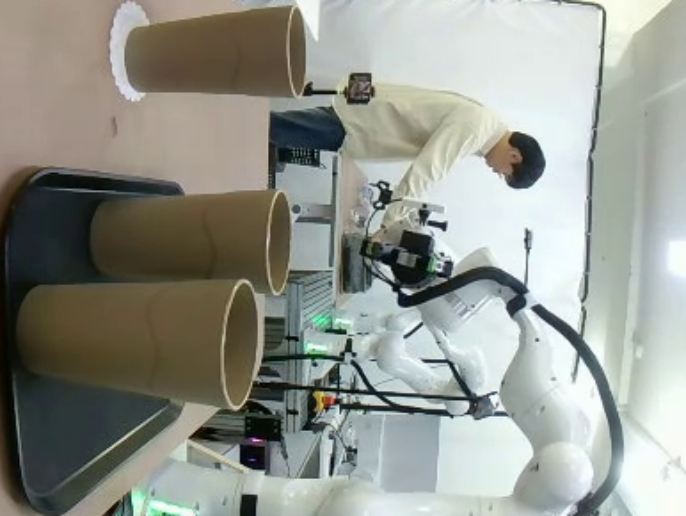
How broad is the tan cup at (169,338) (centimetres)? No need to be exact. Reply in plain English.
The width across the tan cup at (169,338) works out to 7 centimetres.
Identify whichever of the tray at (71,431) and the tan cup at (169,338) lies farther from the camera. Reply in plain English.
Of the tray at (71,431) and the tan cup at (169,338), the camera is farther from the tray.
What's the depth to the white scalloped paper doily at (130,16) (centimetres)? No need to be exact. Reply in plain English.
In this image, the depth of the white scalloped paper doily at (130,16) is roughly 54 centimetres.
